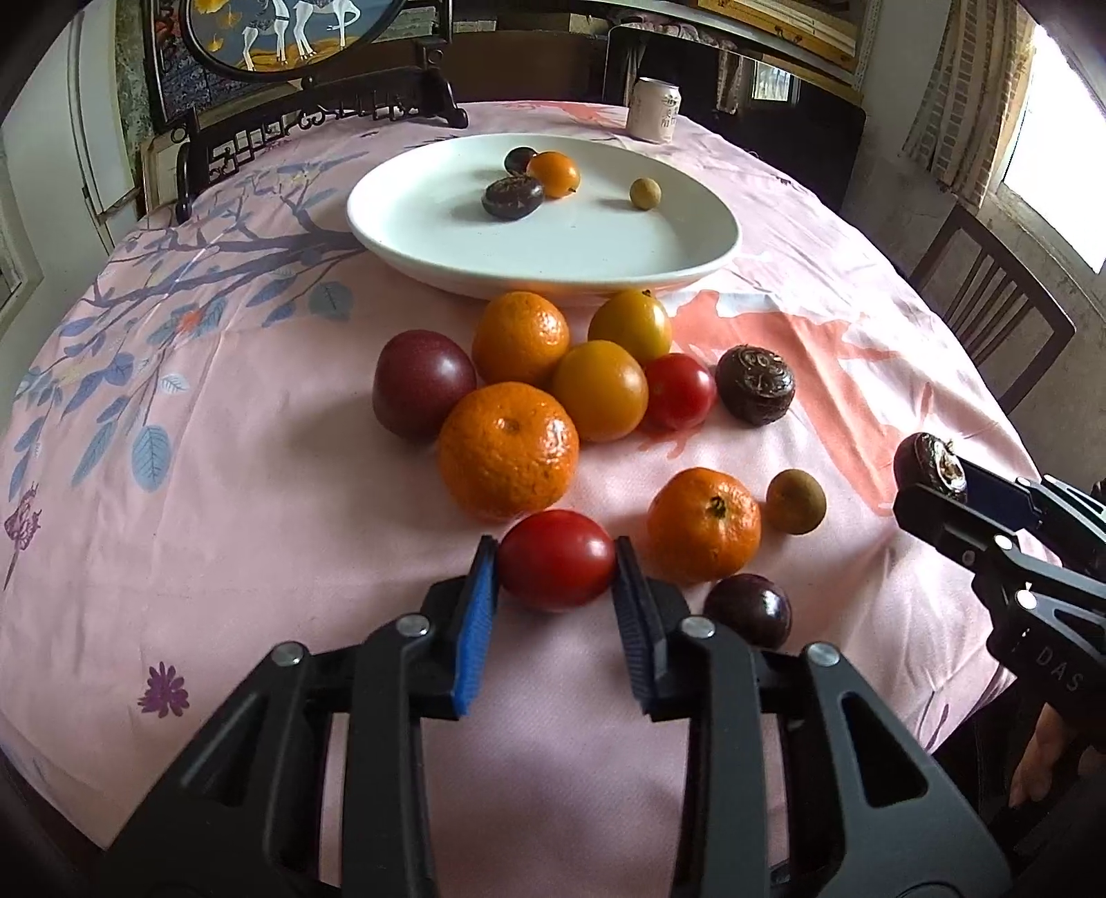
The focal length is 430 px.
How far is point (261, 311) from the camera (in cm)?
19.8
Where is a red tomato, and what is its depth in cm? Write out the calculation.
Position in the image: (557, 560)
Edges: (498, 563), (614, 557)
Size in the image = √((614 - 498)² + (563 - 557)²) = 116 px
Real size ≈ 3.1 cm
Depth = focal length × real size / size in the image = 430 × 3.1 / 116 = 11.5 cm
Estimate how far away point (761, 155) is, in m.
1.563
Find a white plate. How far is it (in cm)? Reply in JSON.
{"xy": [429, 228], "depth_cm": 24.2}
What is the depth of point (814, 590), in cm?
13.3
